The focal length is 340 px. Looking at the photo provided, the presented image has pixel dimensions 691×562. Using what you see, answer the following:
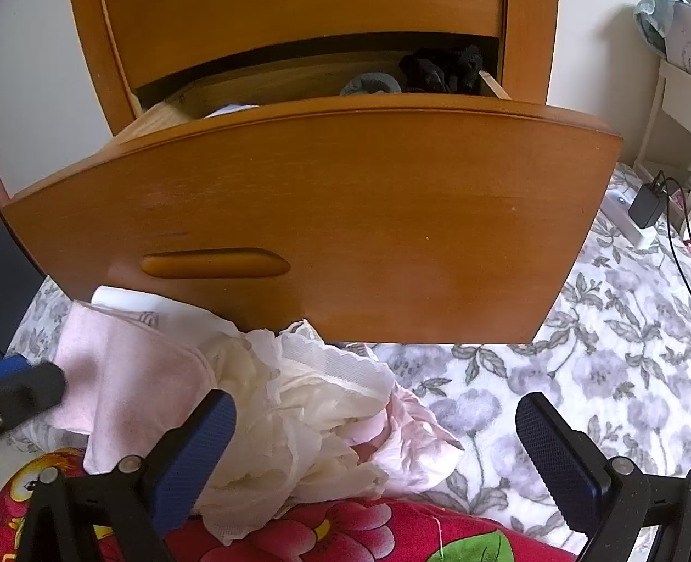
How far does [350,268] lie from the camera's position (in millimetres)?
160

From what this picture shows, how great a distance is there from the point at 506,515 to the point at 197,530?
0.25 m

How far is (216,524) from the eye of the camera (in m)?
0.10

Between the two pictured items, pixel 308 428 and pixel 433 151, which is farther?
pixel 308 428

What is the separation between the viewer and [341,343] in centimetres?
21.4

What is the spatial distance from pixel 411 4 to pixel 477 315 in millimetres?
250

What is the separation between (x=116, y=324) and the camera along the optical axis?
150 millimetres

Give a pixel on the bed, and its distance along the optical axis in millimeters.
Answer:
[613,373], 270 millimeters

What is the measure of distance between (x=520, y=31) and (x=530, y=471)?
1.255 ft

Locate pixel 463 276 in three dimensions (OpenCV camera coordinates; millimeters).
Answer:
(56, -3, 152)

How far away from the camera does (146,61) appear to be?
0.25m

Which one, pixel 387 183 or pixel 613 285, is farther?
pixel 613 285

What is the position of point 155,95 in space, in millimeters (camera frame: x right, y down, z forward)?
(-234, -225, 315)

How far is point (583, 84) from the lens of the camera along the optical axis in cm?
47.2

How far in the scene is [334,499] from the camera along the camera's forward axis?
0.13m

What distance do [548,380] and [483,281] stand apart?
0.21m

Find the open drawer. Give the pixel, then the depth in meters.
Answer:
(311, 213), 0.137 meters

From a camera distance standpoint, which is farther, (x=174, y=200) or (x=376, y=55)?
(x=376, y=55)

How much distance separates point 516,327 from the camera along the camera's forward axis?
0.18 metres
